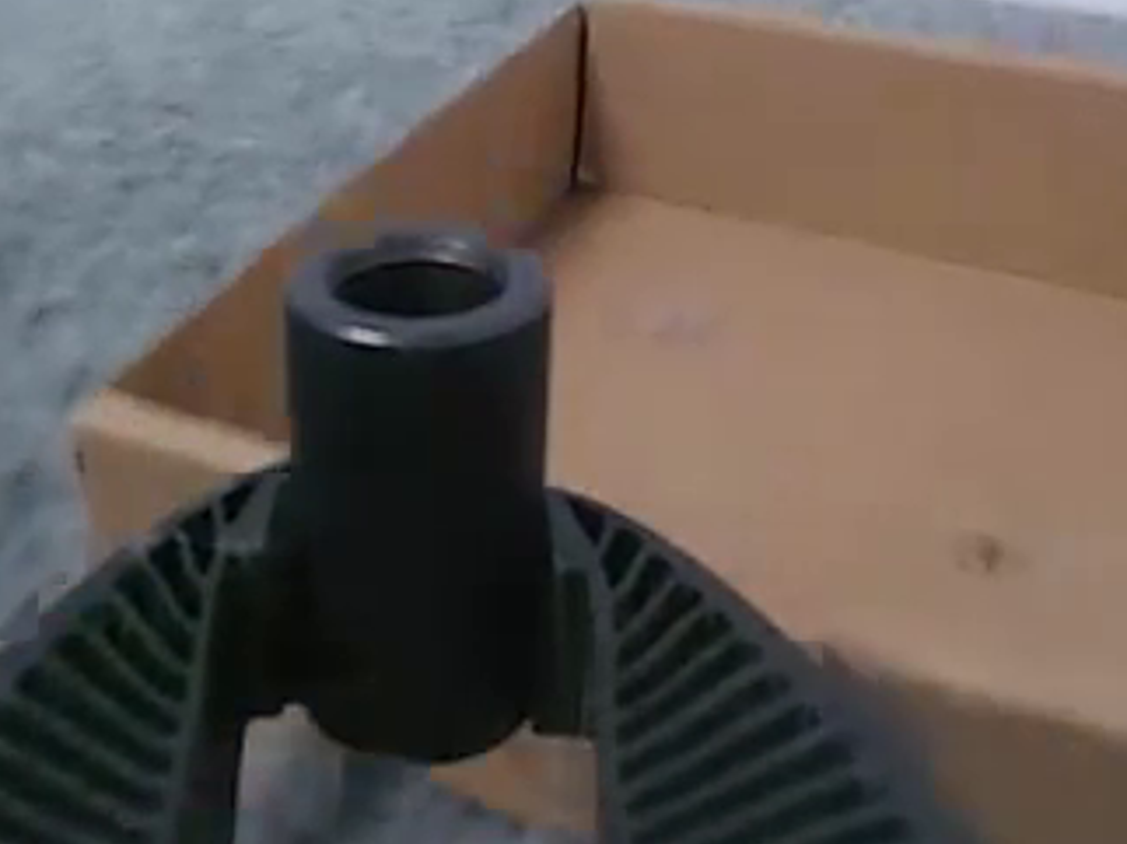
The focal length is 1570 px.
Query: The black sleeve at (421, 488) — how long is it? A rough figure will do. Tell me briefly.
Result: Maybe 41 millimeters.
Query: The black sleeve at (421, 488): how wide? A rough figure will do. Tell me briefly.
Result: 20 millimeters
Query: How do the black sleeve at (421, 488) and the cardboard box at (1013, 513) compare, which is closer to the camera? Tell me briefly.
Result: The black sleeve is nearer the lens.
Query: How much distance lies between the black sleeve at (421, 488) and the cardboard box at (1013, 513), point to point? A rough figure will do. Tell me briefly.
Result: ~167 millimeters
